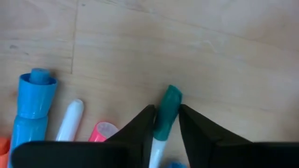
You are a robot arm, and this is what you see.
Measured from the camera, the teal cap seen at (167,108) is 4 inches away.
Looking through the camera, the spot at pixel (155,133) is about 4 inches away.
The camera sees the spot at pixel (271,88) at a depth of 4 inches.
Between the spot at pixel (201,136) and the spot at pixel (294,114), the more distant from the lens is the spot at pixel (294,114).
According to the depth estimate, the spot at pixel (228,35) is 4 inches from the camera.
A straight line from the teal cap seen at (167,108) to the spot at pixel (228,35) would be 2 inches long.
